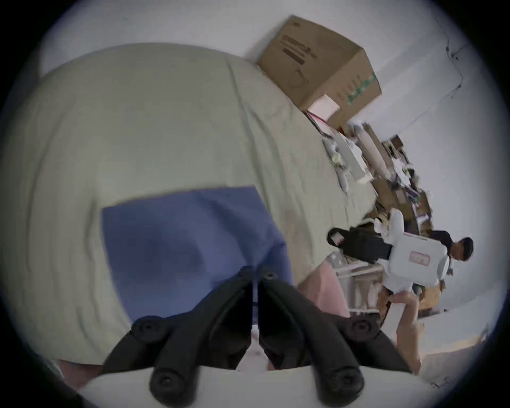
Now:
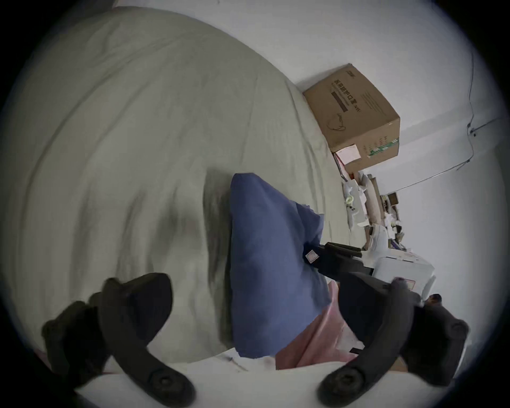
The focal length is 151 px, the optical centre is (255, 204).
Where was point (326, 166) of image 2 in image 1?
[289, 130]
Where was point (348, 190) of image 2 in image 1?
[332, 148]
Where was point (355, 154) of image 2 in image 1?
[331, 105]
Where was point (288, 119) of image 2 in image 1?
[217, 100]
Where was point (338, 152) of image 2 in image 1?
[310, 109]
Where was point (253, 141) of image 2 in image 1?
[152, 153]
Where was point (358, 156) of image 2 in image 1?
[337, 106]
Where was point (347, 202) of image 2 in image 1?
[335, 161]
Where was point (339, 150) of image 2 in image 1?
[309, 106]
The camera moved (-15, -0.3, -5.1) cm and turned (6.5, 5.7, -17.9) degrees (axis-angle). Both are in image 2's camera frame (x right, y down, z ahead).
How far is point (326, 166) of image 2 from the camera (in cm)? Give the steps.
Match in image 1: (289, 130)
Lens distortion: too large to triangulate
Depth ≈ 54.1 cm
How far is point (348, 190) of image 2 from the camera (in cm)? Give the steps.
Match in image 1: (332, 148)
Lens distortion: too large to triangulate
Depth ≈ 67.4 cm
